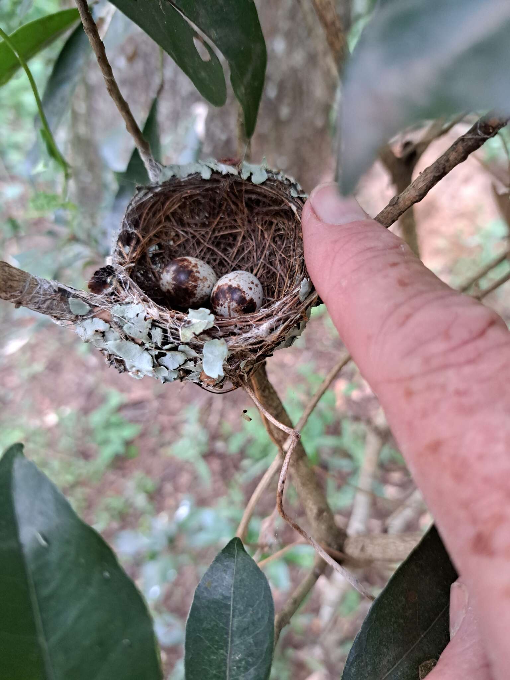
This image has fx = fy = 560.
Say which is more distant from the camera: the egg in nest near (236, 294) or the point at (240, 23).
A. the egg in nest near (236, 294)
B. the point at (240, 23)
=> A
Say which is more distant from the camera: the point at (125, 324) or the speckled egg near (188, 281).
A. the speckled egg near (188, 281)
B. the point at (125, 324)
=> A
Say which is more distant from the camera: the point at (462, 55) or the point at (375, 544).
A. the point at (462, 55)
B. the point at (375, 544)
=> B
